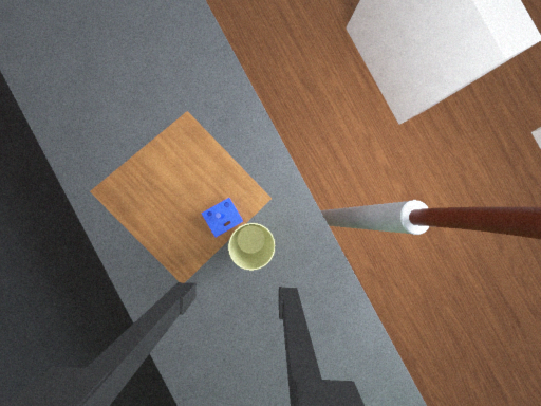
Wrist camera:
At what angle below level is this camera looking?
82°
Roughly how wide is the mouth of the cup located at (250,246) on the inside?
82 millimetres
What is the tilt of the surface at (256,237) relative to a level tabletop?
1°
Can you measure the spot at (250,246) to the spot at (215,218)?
111 millimetres
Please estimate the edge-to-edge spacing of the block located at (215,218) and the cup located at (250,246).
11 millimetres
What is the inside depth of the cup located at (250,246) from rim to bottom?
124 millimetres
